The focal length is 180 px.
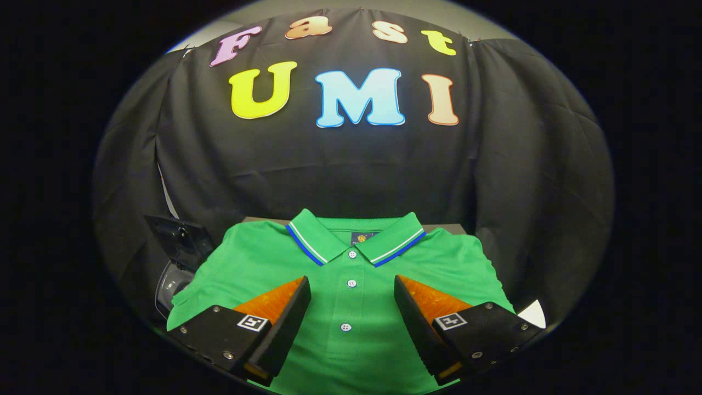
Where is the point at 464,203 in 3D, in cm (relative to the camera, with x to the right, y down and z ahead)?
(53.4, -0.8, 76.9)

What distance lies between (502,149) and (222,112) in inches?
46.98

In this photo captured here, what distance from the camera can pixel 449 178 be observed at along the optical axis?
0.76 m

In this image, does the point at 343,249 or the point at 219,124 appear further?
the point at 219,124

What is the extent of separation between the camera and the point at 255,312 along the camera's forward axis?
0.08 metres

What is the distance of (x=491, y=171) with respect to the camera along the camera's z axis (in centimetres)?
57.9

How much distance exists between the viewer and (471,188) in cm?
70.9

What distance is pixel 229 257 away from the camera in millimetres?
191

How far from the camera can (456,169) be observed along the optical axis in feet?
2.39

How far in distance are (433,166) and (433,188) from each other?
12.2cm

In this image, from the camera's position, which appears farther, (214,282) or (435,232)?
(435,232)

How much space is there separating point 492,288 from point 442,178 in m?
0.71

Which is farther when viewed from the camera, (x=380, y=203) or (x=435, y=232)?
(x=380, y=203)

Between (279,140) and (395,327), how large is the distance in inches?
30.20

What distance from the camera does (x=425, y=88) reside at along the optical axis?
55.5 centimetres

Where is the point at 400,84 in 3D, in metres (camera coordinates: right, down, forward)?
(0.180, -0.557, 0.552)

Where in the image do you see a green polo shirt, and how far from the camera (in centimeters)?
[351, 263], 19.4 centimeters

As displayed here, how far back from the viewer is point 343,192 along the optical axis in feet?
2.60

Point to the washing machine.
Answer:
[173, 277]
